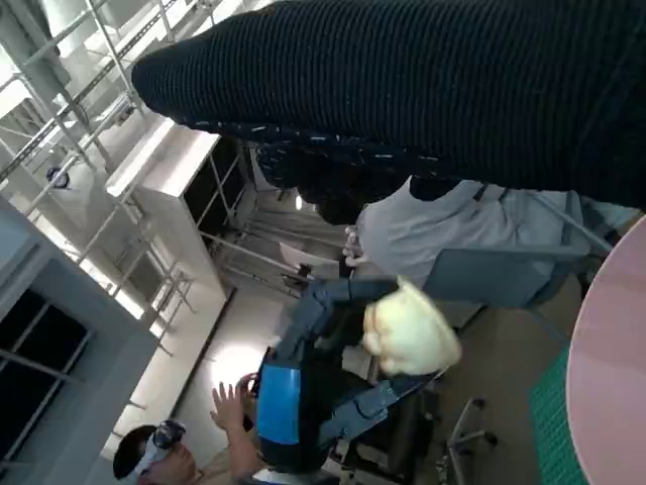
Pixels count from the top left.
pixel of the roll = (411, 325)
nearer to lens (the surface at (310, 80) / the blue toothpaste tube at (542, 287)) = not in view
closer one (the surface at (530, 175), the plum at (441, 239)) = plum not visible
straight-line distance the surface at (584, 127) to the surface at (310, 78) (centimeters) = 5.2
